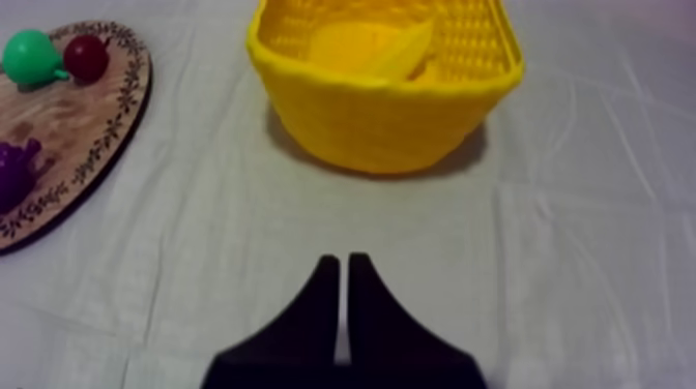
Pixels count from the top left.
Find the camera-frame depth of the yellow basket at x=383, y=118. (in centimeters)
23.4 cm

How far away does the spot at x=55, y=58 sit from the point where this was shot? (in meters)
0.322 m

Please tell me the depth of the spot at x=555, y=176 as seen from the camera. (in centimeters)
32.5 cm

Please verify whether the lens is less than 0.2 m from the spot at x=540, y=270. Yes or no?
No

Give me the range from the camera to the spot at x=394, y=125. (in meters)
0.240 m

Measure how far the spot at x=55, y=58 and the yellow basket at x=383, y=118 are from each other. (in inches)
14.4 in

